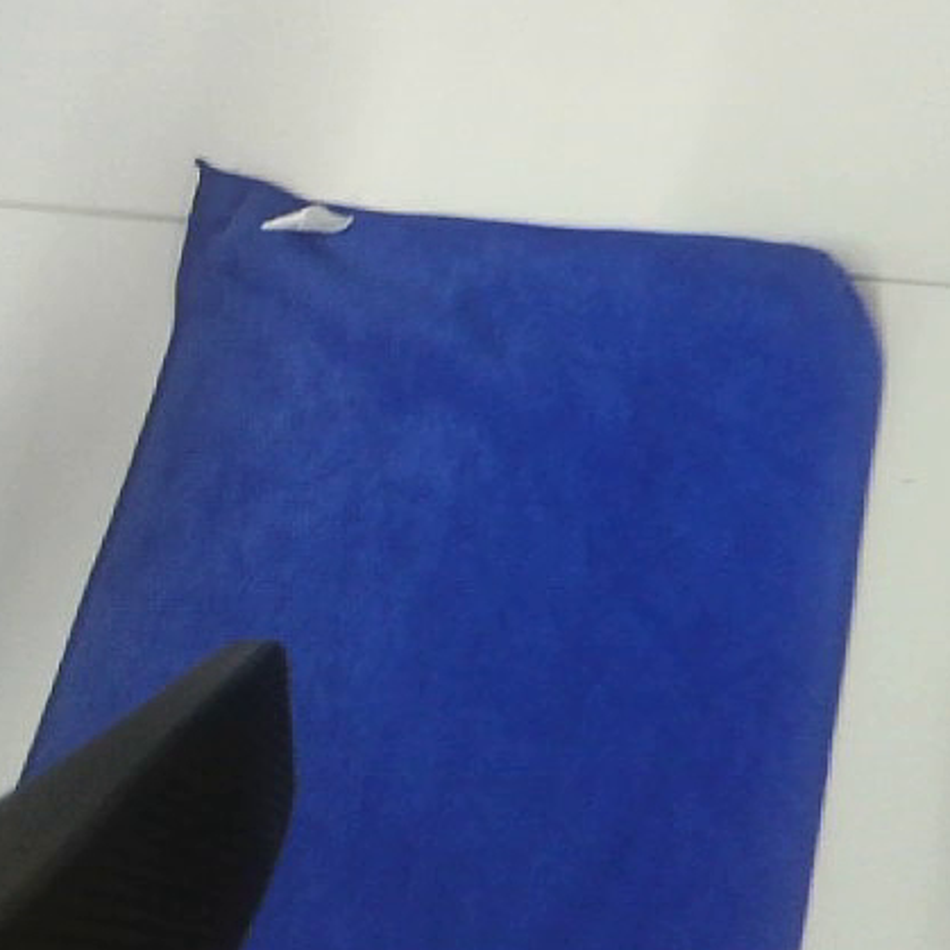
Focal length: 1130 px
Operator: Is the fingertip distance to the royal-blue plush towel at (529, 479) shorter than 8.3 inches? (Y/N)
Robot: N
